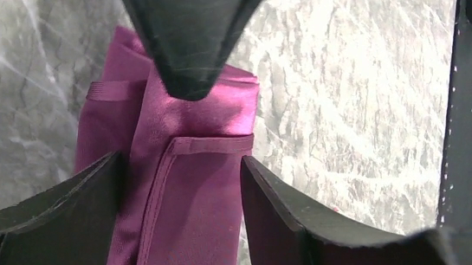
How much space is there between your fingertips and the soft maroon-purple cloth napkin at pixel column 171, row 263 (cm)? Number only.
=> 5.0
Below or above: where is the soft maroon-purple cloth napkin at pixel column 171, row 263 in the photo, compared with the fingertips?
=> below
